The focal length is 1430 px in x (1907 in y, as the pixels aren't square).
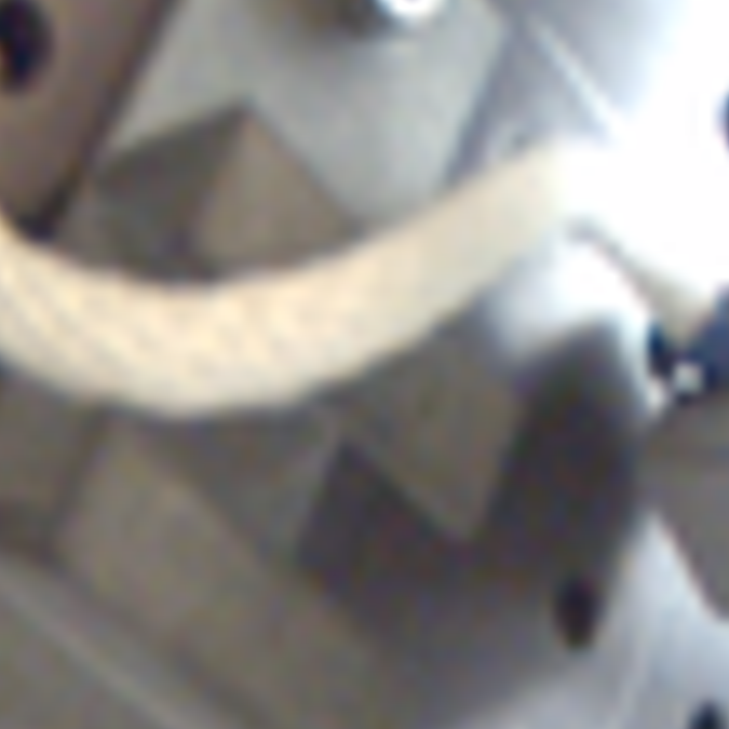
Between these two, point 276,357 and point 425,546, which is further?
point 425,546

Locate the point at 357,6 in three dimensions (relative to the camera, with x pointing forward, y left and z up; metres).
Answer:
(0.126, 0.001, 0.024)

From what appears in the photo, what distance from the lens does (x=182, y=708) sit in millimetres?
105

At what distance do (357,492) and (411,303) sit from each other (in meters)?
0.036

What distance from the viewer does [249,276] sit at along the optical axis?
0.094 metres

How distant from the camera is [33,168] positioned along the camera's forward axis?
11.4 cm

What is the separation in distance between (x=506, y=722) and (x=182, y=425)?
0.148 ft

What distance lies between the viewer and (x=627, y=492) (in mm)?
152

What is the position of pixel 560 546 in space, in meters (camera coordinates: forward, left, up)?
(0.146, -0.020, -0.014)

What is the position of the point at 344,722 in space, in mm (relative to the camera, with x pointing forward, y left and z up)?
(97, 1, -19)

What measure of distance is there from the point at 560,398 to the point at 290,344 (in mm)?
58

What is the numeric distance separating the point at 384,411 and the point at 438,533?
0.038m

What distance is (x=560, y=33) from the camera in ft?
0.481

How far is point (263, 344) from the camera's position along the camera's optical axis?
9.2cm

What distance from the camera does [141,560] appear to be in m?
0.089

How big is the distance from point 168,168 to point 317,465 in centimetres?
3.1

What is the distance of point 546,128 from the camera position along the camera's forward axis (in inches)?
5.71

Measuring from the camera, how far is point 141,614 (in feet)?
0.292
